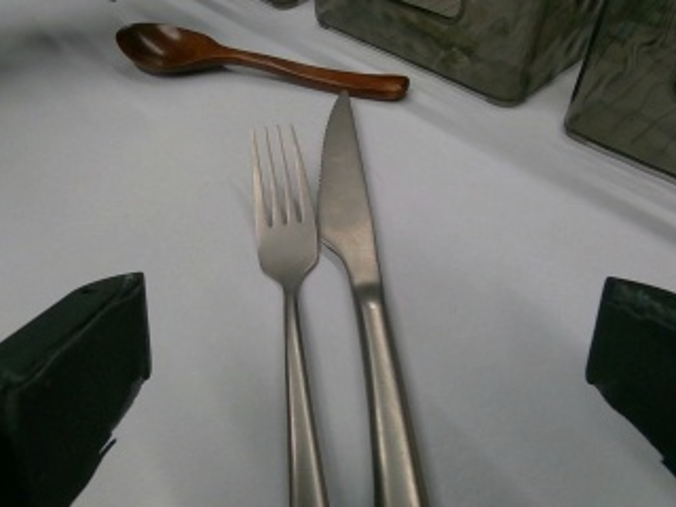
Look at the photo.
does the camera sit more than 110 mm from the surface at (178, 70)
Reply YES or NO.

YES

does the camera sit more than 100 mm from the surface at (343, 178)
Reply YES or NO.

YES

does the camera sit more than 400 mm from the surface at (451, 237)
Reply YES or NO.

NO

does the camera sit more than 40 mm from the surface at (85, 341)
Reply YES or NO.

YES

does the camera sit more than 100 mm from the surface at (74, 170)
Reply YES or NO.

YES

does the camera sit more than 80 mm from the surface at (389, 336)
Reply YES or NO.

YES

